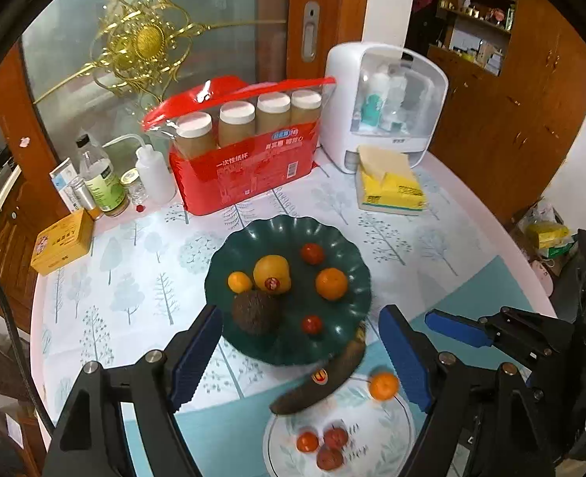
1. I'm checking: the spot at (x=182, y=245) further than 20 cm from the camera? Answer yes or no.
yes
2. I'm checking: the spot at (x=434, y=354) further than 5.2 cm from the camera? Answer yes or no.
yes
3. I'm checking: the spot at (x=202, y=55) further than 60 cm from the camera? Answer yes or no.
no
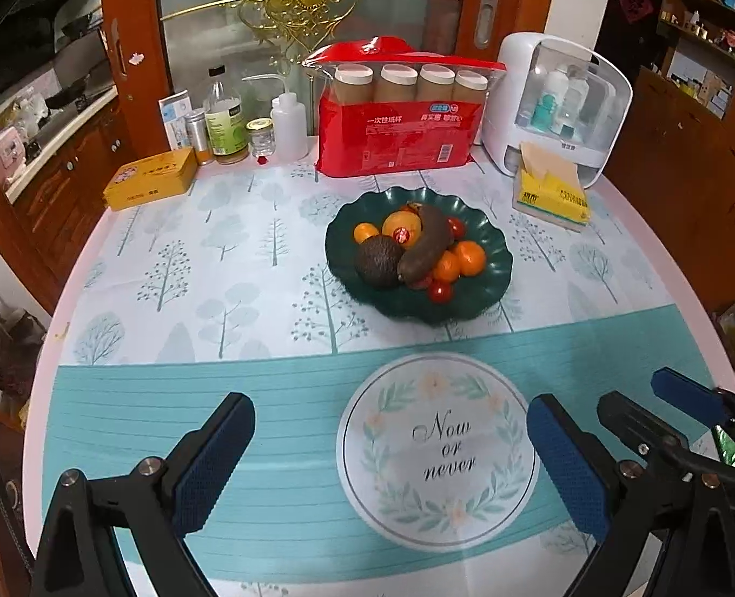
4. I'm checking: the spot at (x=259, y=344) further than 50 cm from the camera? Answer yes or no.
no
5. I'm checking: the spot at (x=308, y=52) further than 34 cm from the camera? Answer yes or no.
yes
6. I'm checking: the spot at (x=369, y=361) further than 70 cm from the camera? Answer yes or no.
no
